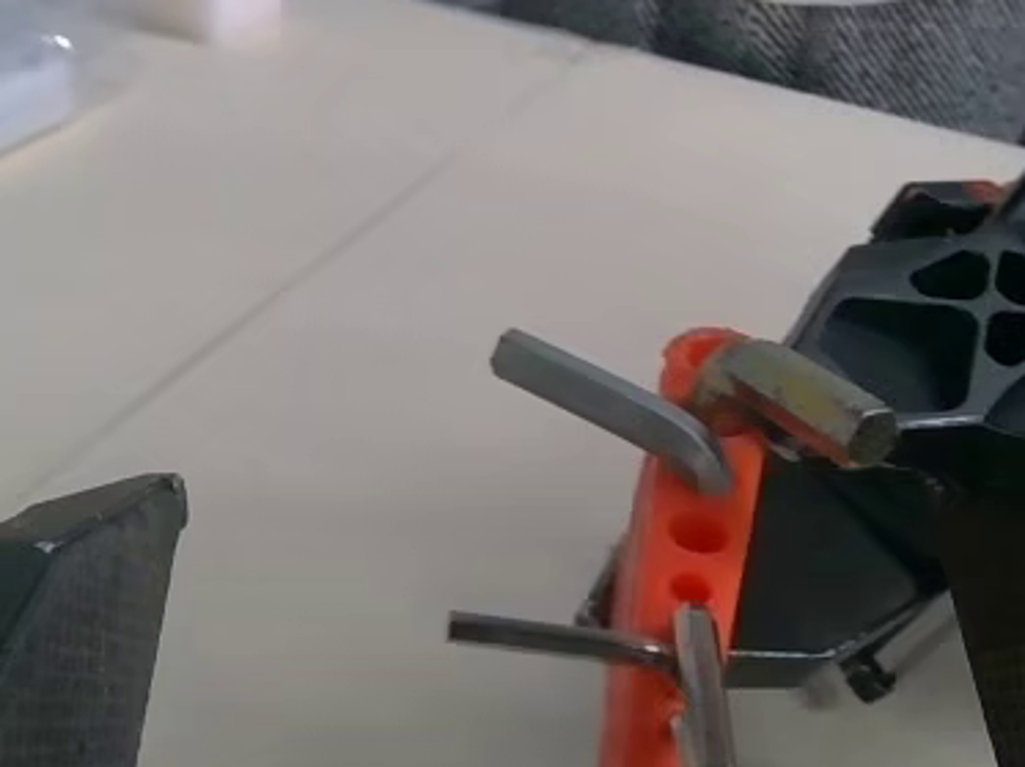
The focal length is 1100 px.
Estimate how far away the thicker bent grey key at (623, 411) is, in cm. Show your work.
Physical span ≈ 2.4 cm
Edge pixels: (497, 341), (728, 470)
Apparent span = √((728 − 497)² + (470 − 341)²) = 265 px
Distance = focal length × physical span / apparent span = 1100 × 2.4 / 265 = 10.0 cm
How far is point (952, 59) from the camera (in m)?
0.729
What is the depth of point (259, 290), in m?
0.382
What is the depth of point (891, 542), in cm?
13.2
